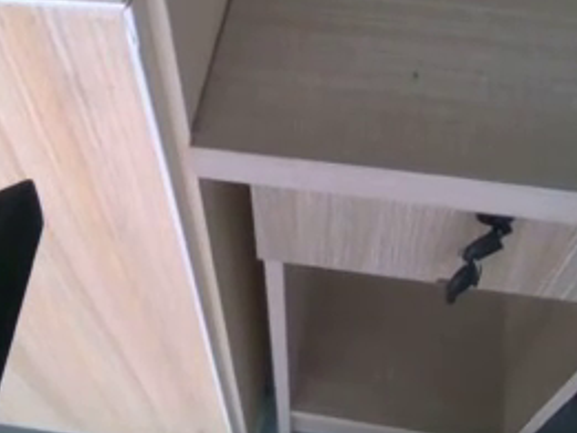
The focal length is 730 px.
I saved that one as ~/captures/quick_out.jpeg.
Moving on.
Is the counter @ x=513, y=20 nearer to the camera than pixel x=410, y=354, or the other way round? the counter @ x=513, y=20
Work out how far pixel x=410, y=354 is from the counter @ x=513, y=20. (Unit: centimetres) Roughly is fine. ~60 centimeters
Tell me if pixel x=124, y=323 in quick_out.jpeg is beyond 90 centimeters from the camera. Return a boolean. false
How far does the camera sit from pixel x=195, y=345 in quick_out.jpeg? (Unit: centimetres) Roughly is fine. ~62 centimeters
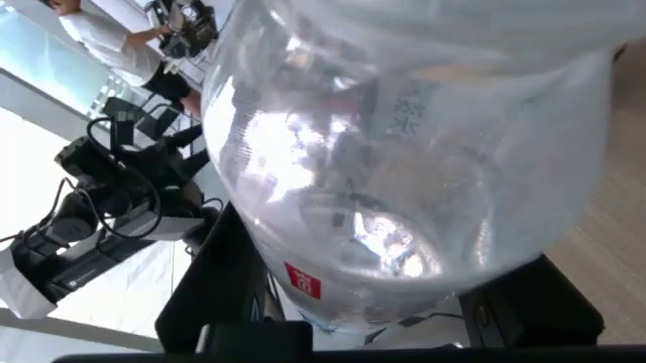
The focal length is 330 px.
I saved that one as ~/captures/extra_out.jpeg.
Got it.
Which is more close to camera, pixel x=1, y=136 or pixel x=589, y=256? pixel x=589, y=256
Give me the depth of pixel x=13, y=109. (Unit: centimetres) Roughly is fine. ~318 centimeters
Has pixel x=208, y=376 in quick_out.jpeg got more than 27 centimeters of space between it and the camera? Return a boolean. true
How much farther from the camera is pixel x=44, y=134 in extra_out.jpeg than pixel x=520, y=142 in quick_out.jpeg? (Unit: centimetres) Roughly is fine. 292 centimeters
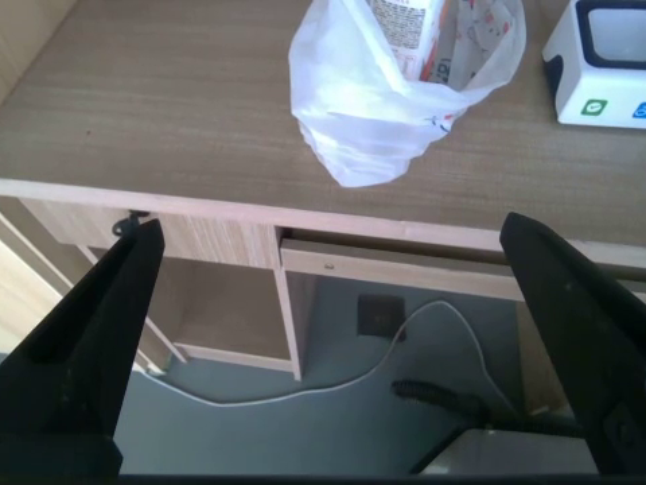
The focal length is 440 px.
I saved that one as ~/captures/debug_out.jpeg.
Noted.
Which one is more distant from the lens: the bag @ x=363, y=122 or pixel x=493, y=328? pixel x=493, y=328
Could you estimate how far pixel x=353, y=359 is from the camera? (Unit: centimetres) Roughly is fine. ~105 centimeters
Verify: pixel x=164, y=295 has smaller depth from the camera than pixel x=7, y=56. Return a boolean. false
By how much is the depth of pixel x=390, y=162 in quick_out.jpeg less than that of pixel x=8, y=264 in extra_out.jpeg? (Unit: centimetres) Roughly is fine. 13 centimeters
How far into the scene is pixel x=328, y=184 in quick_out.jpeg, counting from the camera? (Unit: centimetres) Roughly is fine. ~41 centimeters
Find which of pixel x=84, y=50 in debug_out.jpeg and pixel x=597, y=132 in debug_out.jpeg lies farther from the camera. pixel x=84, y=50 in debug_out.jpeg
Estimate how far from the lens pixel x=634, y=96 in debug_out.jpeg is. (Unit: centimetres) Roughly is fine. ~42 centimeters
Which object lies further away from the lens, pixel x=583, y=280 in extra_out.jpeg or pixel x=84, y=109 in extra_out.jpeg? pixel x=84, y=109 in extra_out.jpeg
